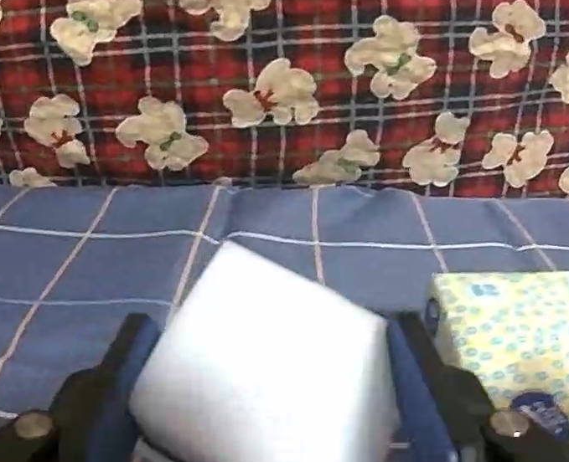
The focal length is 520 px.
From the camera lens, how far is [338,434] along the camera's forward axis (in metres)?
0.10

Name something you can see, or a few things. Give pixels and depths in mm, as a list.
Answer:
- yellow patterned tissue pack (546, 351): 189 mm
- white foam block (266, 392): 103 mm

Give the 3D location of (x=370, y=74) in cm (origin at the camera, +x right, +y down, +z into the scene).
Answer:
(7.2, -12.8, 40.3)

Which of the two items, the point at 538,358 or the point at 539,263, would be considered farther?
the point at 539,263

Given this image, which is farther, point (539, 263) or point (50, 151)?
point (50, 151)

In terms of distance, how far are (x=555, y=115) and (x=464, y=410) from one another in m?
0.45

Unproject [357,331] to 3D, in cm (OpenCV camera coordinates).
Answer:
(1.7, 2.4, 11.8)

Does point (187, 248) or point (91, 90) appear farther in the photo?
point (91, 90)

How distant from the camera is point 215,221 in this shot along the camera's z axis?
39.5 centimetres

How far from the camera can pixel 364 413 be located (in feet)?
0.35

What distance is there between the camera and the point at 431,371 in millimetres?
98

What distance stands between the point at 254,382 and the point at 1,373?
19.3 cm

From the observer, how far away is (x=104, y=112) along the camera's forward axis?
16.00 inches

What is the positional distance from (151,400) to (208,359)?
0.59 inches

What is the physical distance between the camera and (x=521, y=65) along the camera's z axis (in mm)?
407

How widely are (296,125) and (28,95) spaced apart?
23.6 cm

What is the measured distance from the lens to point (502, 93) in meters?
0.42

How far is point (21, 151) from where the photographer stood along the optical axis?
435 millimetres
